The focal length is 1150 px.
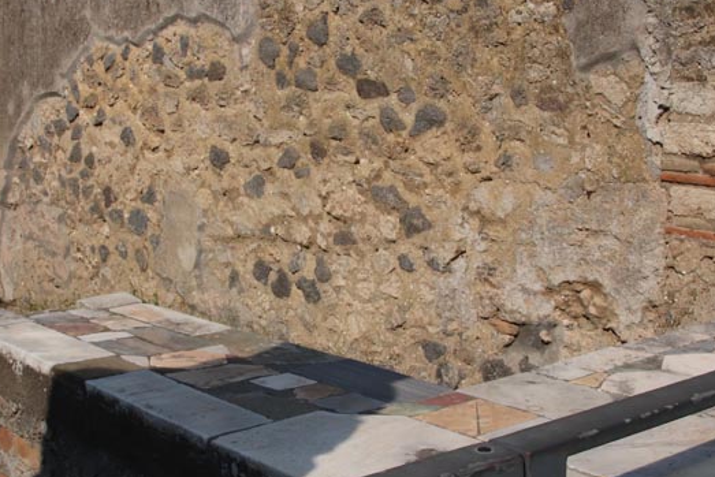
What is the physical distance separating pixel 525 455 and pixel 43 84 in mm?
5191

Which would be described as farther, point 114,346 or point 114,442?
point 114,346

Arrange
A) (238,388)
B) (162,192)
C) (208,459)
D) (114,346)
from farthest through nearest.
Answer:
(162,192)
(114,346)
(238,388)
(208,459)

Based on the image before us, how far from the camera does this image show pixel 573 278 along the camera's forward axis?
145 inches

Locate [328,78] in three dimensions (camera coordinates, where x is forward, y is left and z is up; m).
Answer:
(4.31, 0.11, 0.60)

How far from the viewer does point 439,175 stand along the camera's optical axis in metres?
3.97

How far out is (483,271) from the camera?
12.7 feet

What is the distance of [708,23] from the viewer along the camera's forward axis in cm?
340

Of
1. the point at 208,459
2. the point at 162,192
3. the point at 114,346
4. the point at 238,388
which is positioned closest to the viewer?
the point at 208,459

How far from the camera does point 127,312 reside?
3.78 m

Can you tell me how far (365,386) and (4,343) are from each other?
44.4 inches

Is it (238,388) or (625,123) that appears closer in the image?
(238,388)

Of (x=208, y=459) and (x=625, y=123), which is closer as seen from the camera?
(x=208, y=459)

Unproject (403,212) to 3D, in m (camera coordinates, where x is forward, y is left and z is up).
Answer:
(4.09, -0.16, 0.09)

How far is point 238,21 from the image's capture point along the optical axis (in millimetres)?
4668

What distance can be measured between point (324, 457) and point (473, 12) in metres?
2.04

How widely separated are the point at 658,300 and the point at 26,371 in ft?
6.16

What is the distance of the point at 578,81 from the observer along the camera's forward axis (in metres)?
3.61

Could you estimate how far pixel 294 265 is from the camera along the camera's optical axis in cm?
453

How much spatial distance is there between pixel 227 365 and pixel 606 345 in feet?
4.26

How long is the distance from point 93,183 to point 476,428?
3713mm

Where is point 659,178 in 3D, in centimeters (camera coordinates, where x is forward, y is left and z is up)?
(352, -91, 18)

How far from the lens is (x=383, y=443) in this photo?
224 centimetres
